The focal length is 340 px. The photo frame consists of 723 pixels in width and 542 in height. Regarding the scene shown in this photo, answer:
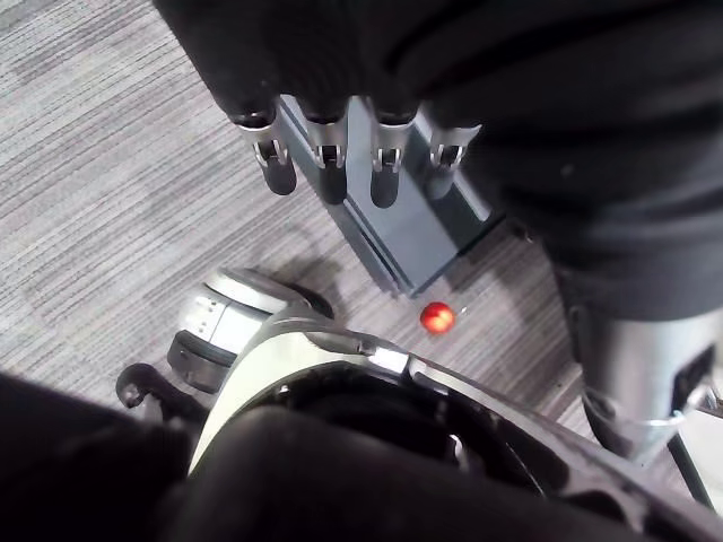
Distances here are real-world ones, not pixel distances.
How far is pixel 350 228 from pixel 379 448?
0.55m

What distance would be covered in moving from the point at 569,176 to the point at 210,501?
0.09 meters

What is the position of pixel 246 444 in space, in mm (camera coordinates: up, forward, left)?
(-36, 76, 28)

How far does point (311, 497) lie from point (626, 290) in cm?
7.8

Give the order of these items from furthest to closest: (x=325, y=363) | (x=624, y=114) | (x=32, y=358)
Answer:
(x=32, y=358) → (x=325, y=363) → (x=624, y=114)

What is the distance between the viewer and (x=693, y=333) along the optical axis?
8.4 centimetres

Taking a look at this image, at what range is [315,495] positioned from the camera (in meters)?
0.06

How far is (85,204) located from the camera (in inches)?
21.49

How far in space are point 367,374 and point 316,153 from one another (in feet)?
0.30

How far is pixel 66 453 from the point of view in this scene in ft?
0.20

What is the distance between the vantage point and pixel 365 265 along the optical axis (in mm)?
658

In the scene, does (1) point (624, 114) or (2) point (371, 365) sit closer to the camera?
(1) point (624, 114)

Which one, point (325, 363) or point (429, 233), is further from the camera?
point (429, 233)

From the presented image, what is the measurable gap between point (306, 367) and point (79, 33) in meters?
0.74

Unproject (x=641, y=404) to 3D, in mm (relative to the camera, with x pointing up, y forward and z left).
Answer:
(-36, 102, -80)

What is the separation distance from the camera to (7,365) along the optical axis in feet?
1.71

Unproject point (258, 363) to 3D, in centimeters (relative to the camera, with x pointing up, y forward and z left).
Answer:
(-3.6, 15.1, 5.0)

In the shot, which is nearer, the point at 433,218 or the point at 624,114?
the point at 624,114

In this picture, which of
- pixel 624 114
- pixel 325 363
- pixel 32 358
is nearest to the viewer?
pixel 624 114

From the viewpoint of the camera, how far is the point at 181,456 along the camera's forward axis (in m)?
0.08

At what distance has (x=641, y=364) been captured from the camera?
9.1 cm

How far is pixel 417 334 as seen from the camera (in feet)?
2.27

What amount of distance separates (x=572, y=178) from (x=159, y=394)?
2.176 ft
